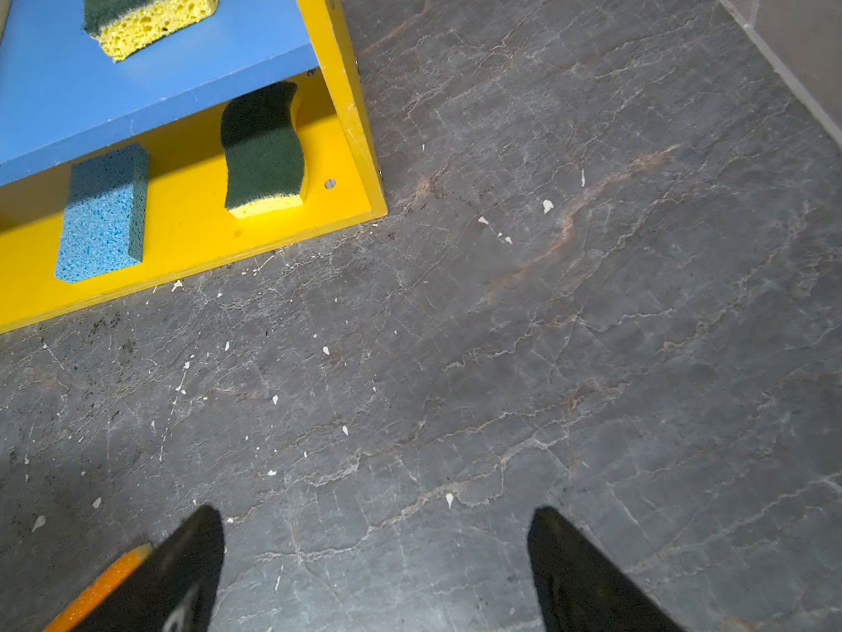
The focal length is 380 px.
Question: From the blue sponge at (101, 246), which vertical direction in the image leads to the wavy sponge at (137, 7)? Say up or down. Format: JSON
Answer: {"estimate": "up"}

Question: Is the blue sponge at (101, 246) left or right of the fingertips from this viewpoint? Format: JSON
Answer: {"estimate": "left"}

Question: i need to know: does the wavy sponge at (137, 7) go farther from the camera or closer to the camera when it's moved to the blue sponge at (101, 246)? Format: JSON
Answer: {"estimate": "farther"}

Question: The wavy sponge at (137, 7) left of gripper? Format: JSON
Answer: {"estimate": true}

